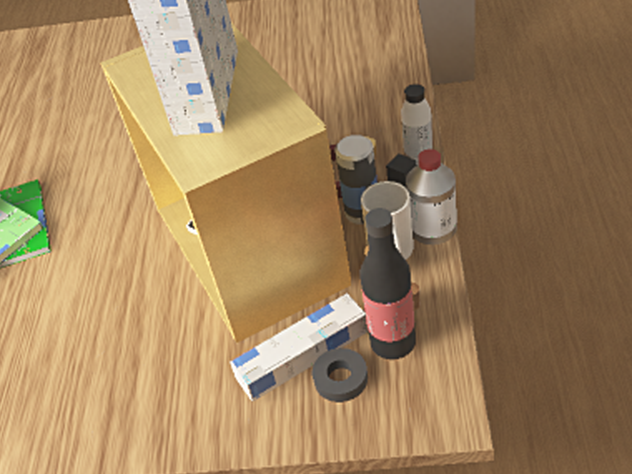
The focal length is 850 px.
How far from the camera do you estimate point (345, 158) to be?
116.4 cm

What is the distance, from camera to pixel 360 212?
1.233m

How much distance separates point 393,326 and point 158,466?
331mm

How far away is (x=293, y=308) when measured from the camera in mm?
1151

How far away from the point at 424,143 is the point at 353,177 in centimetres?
17.4

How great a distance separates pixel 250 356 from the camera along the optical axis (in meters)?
1.072

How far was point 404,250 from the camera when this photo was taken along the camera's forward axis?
118.5cm

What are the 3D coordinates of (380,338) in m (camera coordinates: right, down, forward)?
(0.080, 0.127, 1.059)

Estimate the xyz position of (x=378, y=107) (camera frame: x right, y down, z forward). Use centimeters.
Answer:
(10.6, -22.0, 144.0)

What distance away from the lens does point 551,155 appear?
2425 mm

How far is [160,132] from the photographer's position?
1017 mm

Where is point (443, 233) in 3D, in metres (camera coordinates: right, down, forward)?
(0.180, -0.005, 1.197)

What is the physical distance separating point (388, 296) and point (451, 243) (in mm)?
248

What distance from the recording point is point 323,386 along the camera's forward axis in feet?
3.444

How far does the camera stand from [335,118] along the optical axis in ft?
4.706
